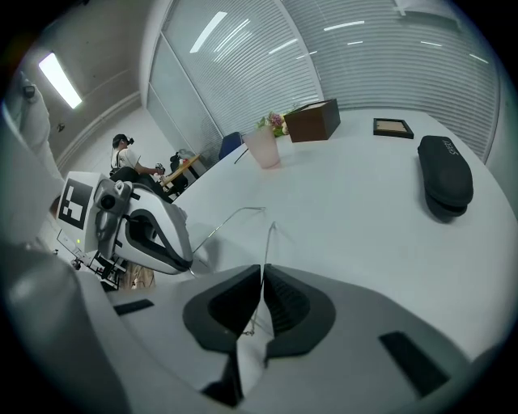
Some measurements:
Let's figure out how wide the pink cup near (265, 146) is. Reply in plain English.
To grasp the pink cup near (265, 146), the gripper must open about 7.0 cm.
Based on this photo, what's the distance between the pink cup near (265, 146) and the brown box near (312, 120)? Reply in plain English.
The direct distance between the pink cup near (265, 146) and the brown box near (312, 120) works out to 17.0 cm.
